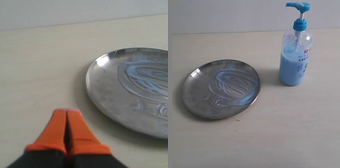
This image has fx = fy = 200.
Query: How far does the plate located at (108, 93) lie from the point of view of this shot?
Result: 38.8 cm
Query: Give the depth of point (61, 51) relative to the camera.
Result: 51.3 cm
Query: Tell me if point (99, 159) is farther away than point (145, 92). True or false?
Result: false
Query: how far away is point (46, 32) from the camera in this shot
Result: 60.0 cm
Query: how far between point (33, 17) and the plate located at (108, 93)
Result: 37.0 cm
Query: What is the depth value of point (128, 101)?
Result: 37.2 cm
